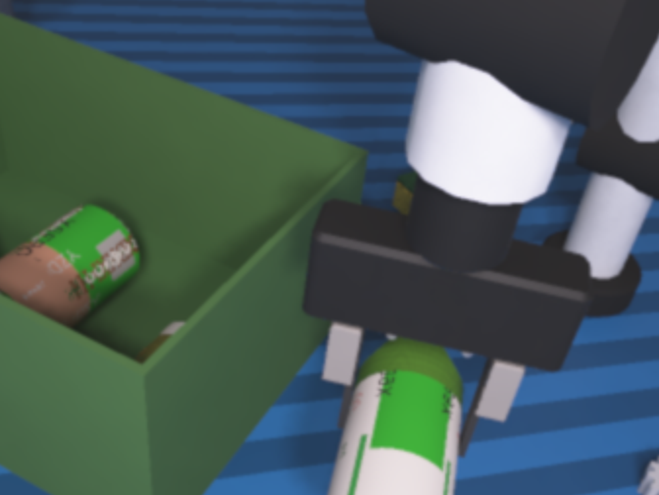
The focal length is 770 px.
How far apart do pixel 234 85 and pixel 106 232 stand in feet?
1.348

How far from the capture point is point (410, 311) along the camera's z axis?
32.6cm

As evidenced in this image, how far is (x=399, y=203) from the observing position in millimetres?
805

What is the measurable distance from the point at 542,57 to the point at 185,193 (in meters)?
0.501

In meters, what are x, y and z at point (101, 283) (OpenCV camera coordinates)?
(-0.178, 0.029, 0.616)

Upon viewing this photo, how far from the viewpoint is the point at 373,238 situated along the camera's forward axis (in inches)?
12.43

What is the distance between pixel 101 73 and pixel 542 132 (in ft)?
1.612

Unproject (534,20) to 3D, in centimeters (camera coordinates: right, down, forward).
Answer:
(5.8, -6.4, 21.7)

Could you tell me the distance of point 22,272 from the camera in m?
0.574

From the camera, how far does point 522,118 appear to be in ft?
0.823

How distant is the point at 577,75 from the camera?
21.9cm

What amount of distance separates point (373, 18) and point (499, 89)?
48 mm

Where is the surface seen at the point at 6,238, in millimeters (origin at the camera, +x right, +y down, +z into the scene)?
(-289, -8, 711)

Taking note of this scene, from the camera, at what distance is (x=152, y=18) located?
110.9cm

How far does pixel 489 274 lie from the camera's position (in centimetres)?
30.8

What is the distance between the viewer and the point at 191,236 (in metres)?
0.714
